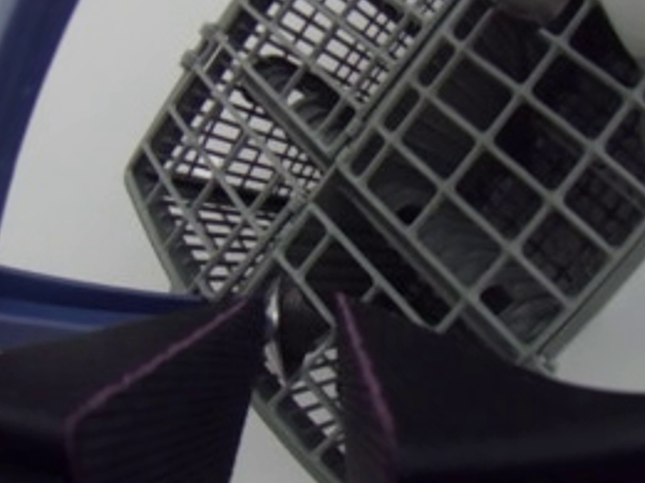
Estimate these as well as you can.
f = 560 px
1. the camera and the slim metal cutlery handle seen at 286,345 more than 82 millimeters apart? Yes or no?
Yes
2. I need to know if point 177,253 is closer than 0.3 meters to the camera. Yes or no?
Yes
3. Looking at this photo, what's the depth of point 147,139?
About 18.9 centimeters
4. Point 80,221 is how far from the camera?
About 42.9 centimeters
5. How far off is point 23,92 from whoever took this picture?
About 6.5 centimeters
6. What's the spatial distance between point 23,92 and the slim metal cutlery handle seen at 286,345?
About 10.1 centimeters
